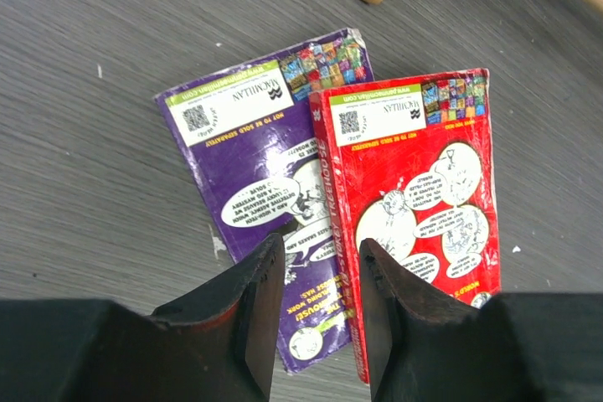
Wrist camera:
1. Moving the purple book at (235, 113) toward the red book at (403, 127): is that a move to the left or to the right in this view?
right
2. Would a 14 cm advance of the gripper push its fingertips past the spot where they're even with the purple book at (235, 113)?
Yep
